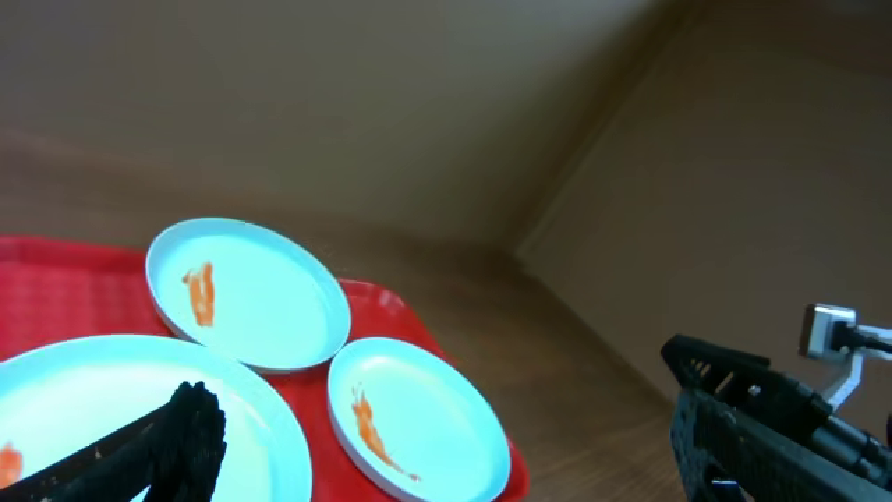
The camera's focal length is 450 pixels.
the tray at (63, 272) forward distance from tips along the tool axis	22.1 cm
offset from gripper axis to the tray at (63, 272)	28.5 cm left, 8.7 cm down
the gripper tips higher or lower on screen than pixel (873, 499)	higher
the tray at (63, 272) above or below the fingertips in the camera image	above
